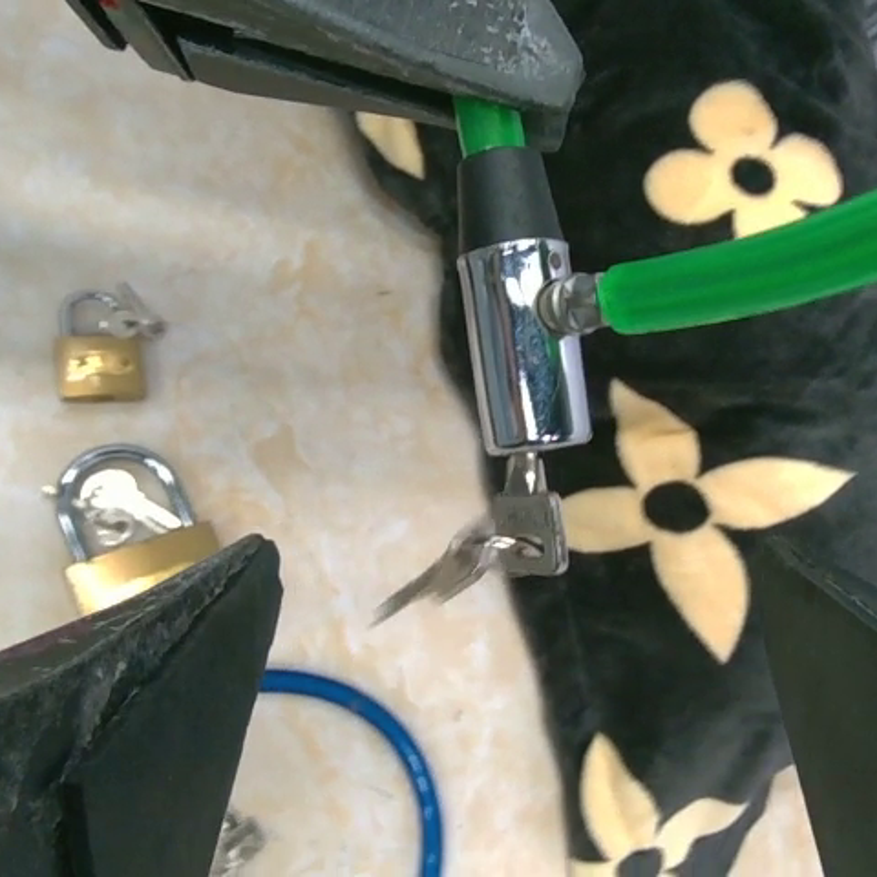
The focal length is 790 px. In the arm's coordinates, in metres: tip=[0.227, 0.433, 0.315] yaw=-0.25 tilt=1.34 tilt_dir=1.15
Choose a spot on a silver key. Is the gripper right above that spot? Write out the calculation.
Silver key: pixel (528, 521)
Where the gripper would land: (524, 552)
Error right in the image ≈ 0.001 m
Error up in the image ≈ 0.005 m
Image right, in the arm's axes = (cos(yaw), sin(yaw)) = (cos(-0.25), sin(-0.25)) = (0.969, -0.247)
Image up, in the arm's axes = (-sin(yaw), cos(yaw)) = (0.247, 0.969)
Move = error right × image right + error up × image up = 0.001 × (0.969, -0.247) + 0.005 × (0.247, 0.969) = (0.002, 0.005) m
New position = tip + move = (0.227, 0.433) + (0.002, 0.005) = (0.229, 0.438) m
Distance to move = √(0.002² + 0.005²) = 0.005 m
Lined up (within 0.02 m)? 0.005 < 0.02, so yes
